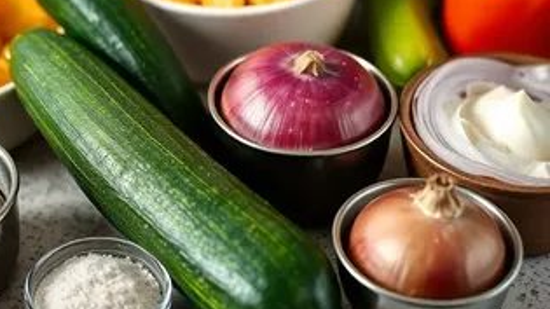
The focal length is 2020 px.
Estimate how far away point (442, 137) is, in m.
0.958
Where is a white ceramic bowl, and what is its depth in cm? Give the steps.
Position in the image: (247, 25)
Opposite edges: (156, 21), (351, 7)
Size in pixels = sqrt((351 - 156)^2 + (21 - 7)^2) = 196 px
Physical size: about 10.1 cm
Depth = focal length * physical size / size in pixels = 2020 * 10.1 / 196 = 104.1 cm
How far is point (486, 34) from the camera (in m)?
1.048
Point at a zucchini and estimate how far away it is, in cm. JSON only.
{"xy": [178, 205], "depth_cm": 91.0}
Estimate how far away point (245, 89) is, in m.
0.964
